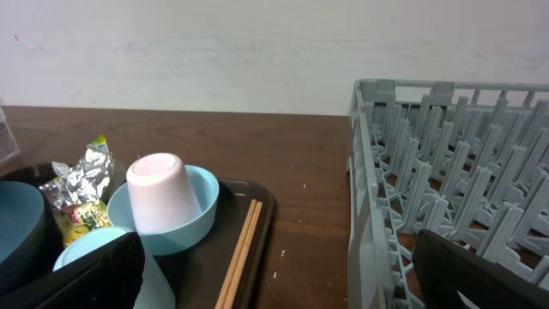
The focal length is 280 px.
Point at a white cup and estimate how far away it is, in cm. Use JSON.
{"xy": [163, 196], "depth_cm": 27.5}
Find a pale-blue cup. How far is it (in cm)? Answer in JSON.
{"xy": [166, 243], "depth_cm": 28.1}
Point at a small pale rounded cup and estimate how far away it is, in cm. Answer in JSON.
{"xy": [151, 292], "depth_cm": 21.7}
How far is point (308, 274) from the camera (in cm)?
27.8
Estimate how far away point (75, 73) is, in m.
0.653
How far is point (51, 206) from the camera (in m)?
0.320
